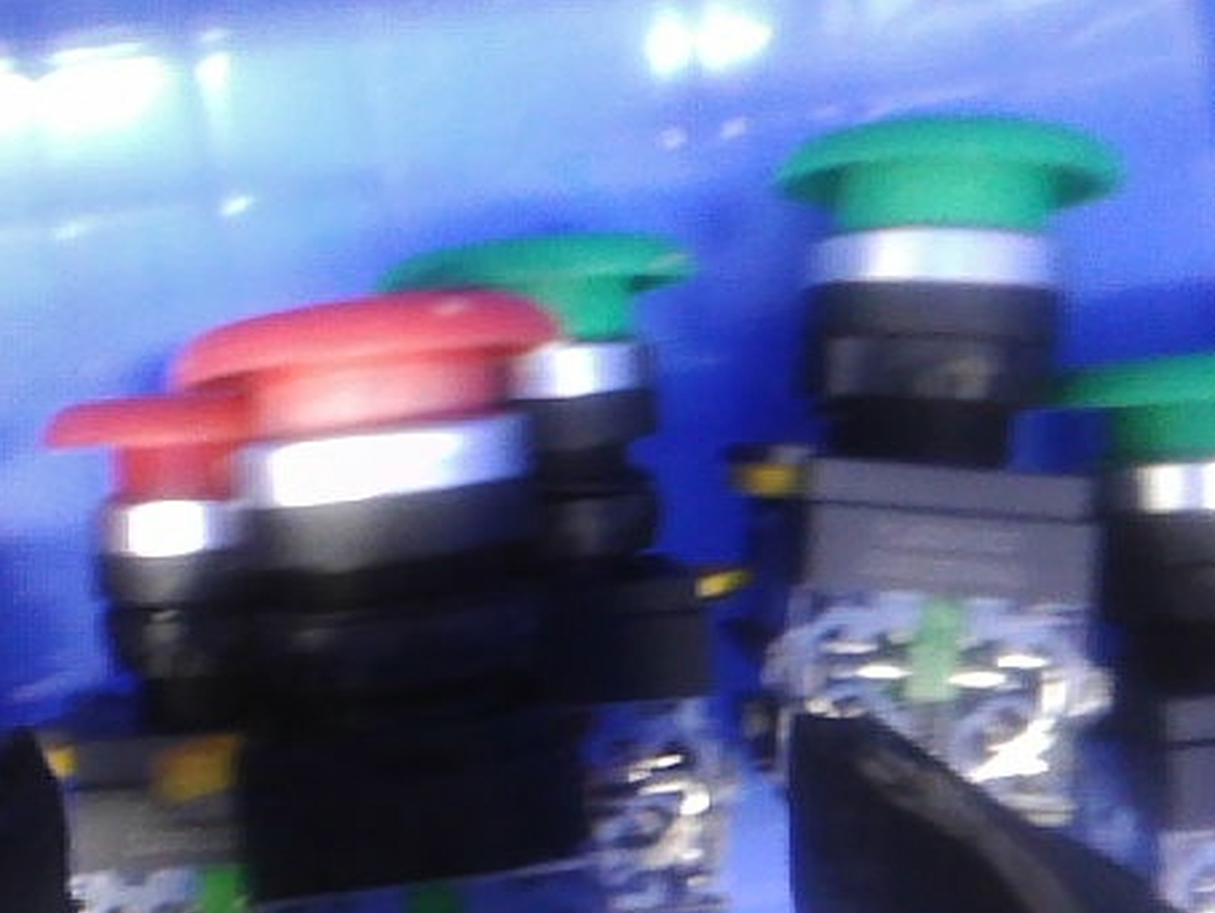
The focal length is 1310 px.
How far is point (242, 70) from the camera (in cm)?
17.6
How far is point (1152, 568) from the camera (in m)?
0.154
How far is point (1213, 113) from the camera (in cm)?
17.8
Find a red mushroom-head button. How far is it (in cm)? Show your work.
Position in the image: (405, 357)
Opposite edges: (186, 386), (547, 341)
Span in pixels = √((547 - 186)² + (386 - 341)²) = 364 px
Actual span ≈ 3.5 cm
Depth = focal length · actual span / span in pixels = 1310 · 3.5 / 364 = 12.6 cm
